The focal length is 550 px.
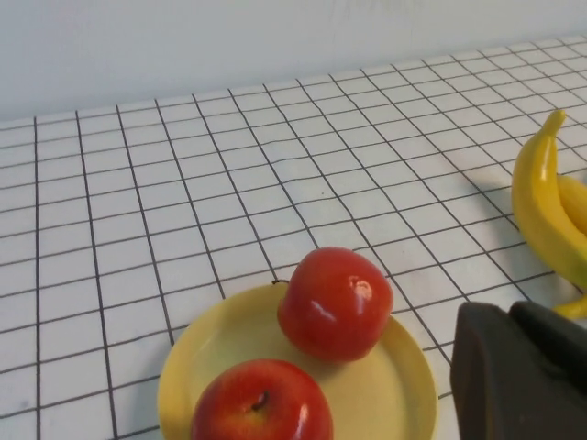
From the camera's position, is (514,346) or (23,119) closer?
(514,346)

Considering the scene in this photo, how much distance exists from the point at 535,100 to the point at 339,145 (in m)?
0.265

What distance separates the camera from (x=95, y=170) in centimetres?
59.4

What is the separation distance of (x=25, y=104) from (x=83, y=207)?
0.198 m

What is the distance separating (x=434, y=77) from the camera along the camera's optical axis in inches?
29.37

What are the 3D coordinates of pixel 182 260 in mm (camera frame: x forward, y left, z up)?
(489, 95, -29)

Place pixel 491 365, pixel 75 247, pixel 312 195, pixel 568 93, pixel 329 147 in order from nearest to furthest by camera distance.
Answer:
pixel 491 365, pixel 75 247, pixel 312 195, pixel 329 147, pixel 568 93

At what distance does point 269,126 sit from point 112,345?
33.2cm

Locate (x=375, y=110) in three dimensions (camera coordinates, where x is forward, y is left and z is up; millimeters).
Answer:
(683, -105, 144)

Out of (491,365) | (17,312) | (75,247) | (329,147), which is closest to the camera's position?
(491,365)

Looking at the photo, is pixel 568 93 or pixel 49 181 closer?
pixel 49 181

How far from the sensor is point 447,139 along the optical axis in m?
0.631

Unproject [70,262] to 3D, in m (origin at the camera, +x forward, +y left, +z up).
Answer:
(0.489, 0.193, -0.031)

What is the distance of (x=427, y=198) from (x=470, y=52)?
13.89 inches

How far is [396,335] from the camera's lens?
40.5 centimetres

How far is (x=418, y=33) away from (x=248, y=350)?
0.548 meters

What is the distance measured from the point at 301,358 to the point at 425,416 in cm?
9.4

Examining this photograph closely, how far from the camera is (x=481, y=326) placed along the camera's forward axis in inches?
3.91

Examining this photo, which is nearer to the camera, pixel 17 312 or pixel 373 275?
pixel 373 275

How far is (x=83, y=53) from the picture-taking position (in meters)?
0.635

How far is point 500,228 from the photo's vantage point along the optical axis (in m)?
0.516

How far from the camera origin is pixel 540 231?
466 mm

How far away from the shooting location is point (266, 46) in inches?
27.68
